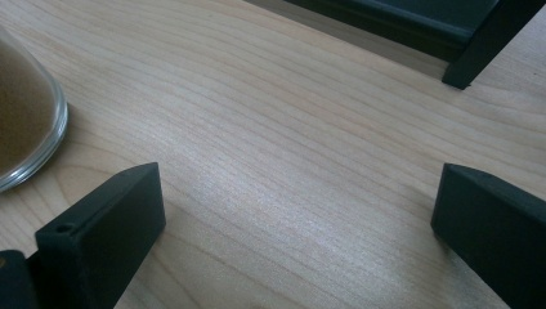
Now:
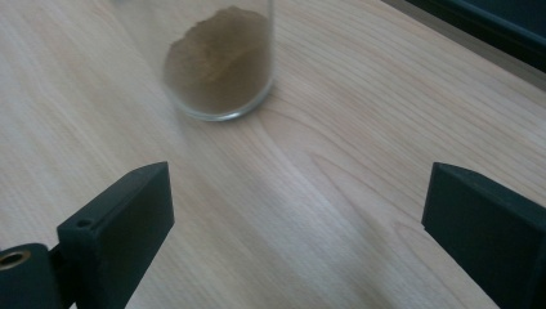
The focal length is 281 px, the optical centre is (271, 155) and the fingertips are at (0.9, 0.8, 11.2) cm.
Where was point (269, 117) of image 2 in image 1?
[72, 176]
